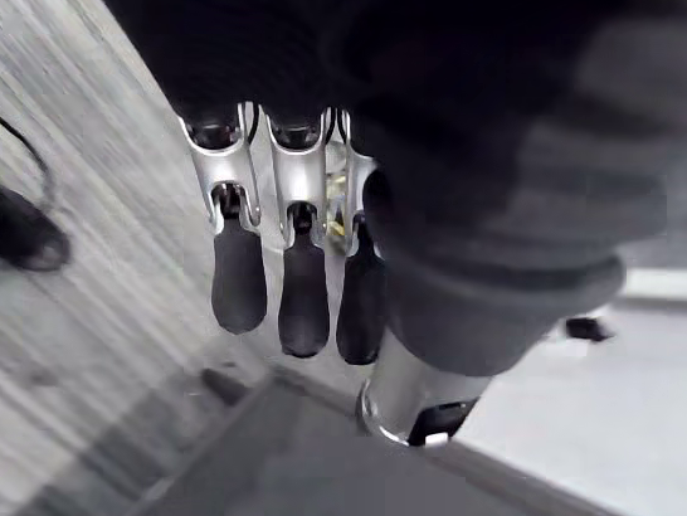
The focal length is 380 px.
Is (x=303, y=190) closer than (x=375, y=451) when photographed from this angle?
Yes

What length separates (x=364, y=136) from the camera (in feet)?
0.208

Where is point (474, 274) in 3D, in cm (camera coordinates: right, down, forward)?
(2.3, 0.3, 6.6)

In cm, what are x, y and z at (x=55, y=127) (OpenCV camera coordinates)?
(-39.1, -17.7, 53.6)

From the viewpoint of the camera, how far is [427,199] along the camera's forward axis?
0.201 ft

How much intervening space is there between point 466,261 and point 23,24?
0.708 metres

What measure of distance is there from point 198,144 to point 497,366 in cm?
10.1

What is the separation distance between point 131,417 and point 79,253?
0.802 feet

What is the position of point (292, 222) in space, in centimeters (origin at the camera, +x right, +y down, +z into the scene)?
(-1.7, -1.2, 12.5)

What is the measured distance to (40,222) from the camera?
519 millimetres

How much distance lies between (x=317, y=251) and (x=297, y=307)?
20 millimetres

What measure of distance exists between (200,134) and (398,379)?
0.282ft

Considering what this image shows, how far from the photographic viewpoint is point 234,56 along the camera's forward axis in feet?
0.232

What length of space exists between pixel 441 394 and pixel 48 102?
65.6 cm

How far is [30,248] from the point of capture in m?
0.511

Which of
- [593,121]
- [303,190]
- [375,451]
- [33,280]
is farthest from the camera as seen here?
[33,280]

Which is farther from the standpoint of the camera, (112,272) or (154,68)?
(112,272)

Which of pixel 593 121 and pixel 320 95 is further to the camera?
pixel 320 95

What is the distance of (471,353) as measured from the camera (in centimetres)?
8.4

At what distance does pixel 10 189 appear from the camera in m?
0.506

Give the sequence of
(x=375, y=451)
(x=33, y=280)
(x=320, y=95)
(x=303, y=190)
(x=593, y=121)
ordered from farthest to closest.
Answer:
(x=33, y=280) → (x=375, y=451) → (x=303, y=190) → (x=320, y=95) → (x=593, y=121)

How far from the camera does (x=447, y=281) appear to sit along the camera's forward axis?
0.070 meters

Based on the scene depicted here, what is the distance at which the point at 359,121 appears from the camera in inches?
2.41
